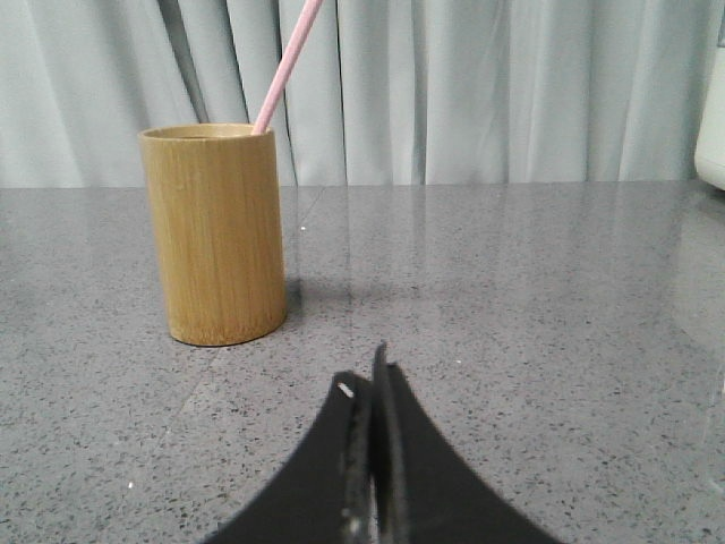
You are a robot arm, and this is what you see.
In this camera frame, the fingers aim at the chopstick at 288,62 once they move up.
The off-center distance of the cylinder at 218,231 from the gripper centerline is 3.5 in left.
With respect to the gripper tips, the lateral displacement of the chopstick at 288,62 is 1.8 in left.
The camera depth at the cylinder at 218,231 is 13.0 in.
